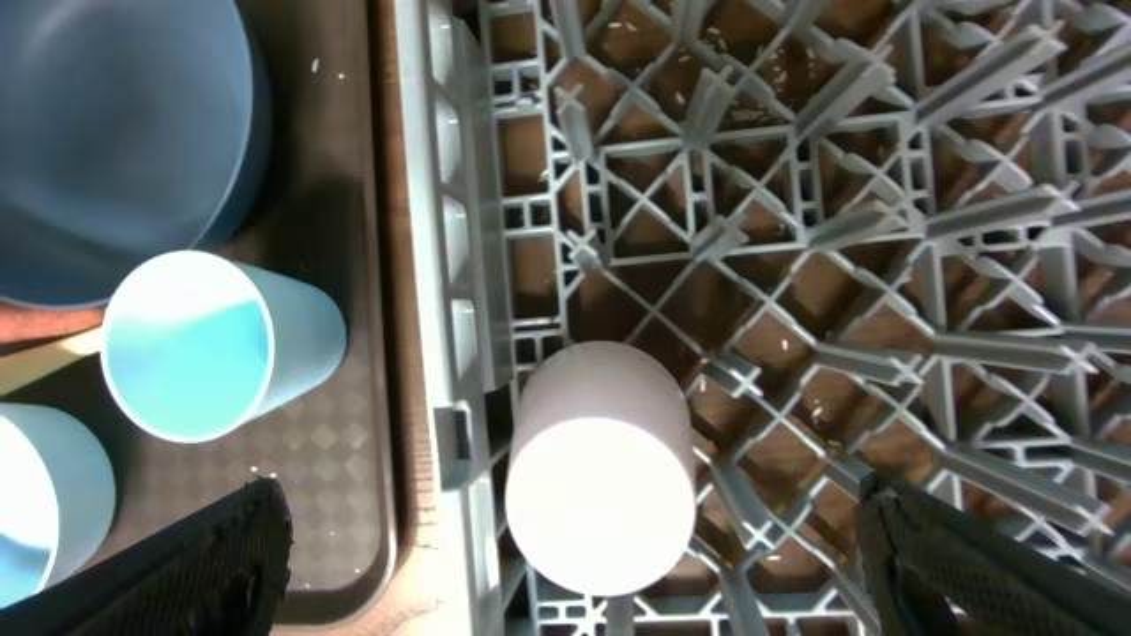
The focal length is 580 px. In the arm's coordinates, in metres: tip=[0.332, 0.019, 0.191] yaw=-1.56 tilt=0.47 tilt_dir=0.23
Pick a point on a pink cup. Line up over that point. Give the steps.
Pink cup: pixel (598, 463)
Spot straight below the gripper: (588, 440)
Gap right in the image ≈ 0.003 m
Gap up in the image ≈ -0.006 m
Image right, in the arm's axes = (cos(yaw), sin(yaw)) = (cos(-1.56), sin(-1.56)) = (0.011, -1.000)
Image up, in the arm's axes = (-sin(yaw), cos(yaw)) = (1.000, 0.011)
Move = gap right × image right + gap up × image up = 0.003 × (0.011, -1.000) + (-0.006) × (1.000, 0.011) = (-0.006, -0.003) m
Target = tip + move = (0.332, 0.019) + (-0.006, -0.003) = (0.326, 0.016) m
Length of the move = √((-0.006)² + (-0.003)²) = 0.007 m
Already lined up (within 0.02 m)? 0.007 < 0.02, so yes
